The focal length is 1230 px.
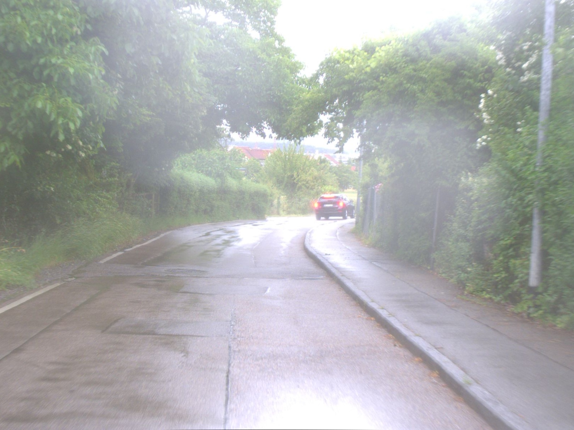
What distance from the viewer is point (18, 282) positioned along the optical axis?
17.7 meters

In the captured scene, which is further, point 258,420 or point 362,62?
point 362,62

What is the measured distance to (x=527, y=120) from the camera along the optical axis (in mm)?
16548

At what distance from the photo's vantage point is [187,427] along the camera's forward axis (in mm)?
8087

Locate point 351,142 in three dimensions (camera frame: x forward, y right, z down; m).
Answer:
(22.15, 1.16, -1.31)

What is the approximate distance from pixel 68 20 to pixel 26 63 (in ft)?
6.81

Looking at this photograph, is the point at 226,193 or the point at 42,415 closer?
the point at 42,415

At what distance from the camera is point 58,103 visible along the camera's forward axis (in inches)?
710

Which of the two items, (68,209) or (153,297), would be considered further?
(68,209)

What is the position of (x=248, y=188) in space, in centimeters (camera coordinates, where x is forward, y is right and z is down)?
(5935, -185, -127)

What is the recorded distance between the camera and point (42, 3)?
747 inches

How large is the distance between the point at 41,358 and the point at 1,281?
5826 millimetres

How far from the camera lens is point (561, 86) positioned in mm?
13775

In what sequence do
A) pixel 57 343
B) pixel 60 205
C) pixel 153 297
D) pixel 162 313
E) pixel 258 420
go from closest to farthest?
pixel 258 420 → pixel 57 343 → pixel 162 313 → pixel 153 297 → pixel 60 205

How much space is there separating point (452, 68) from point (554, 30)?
734 centimetres

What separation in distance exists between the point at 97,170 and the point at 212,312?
10345 mm

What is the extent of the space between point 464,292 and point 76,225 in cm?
869

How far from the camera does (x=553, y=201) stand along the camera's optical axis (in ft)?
44.5

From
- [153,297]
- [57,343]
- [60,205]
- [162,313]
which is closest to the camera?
[57,343]

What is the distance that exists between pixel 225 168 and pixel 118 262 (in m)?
27.4

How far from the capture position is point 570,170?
40.6ft

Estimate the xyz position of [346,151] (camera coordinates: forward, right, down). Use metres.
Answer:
(26.25, 1.27, -1.34)

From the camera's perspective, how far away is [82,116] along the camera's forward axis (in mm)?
17987
